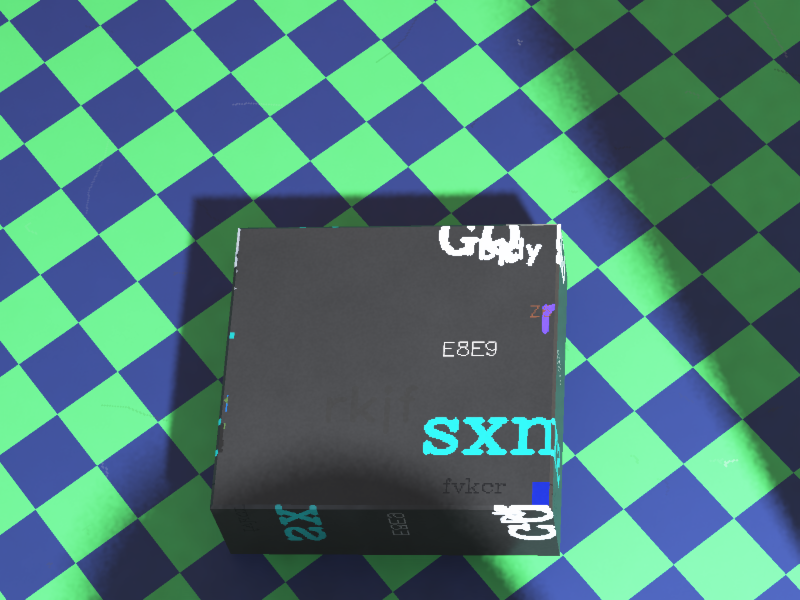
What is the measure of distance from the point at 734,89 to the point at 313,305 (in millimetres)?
135

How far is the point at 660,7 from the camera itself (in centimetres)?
67.5

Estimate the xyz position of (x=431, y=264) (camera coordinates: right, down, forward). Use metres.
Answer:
(0.008, -0.009, 0.611)

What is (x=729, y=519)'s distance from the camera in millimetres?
601

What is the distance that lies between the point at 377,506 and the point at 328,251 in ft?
0.23

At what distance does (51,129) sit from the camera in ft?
2.23

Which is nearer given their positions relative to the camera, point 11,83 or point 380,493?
point 380,493

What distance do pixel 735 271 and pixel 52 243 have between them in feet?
0.60

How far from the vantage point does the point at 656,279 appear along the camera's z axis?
25.00 inches

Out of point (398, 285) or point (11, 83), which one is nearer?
point (398, 285)

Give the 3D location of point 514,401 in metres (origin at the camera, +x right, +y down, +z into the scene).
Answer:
(0.027, 0.024, 0.590)

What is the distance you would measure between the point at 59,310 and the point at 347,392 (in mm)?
97

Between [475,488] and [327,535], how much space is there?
4.1cm

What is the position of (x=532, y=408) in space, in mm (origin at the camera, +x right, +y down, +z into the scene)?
(32, 26, 589)

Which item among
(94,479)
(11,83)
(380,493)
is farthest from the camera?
(11,83)

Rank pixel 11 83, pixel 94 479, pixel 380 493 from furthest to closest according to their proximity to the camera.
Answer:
1. pixel 11 83
2. pixel 94 479
3. pixel 380 493

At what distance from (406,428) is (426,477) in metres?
0.01

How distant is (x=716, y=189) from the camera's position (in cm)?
64.6

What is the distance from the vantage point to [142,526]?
619 millimetres

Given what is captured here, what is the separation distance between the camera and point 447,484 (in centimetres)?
58.2

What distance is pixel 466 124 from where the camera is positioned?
2.181ft

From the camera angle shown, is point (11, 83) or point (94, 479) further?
point (11, 83)

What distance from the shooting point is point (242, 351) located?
23.85 inches
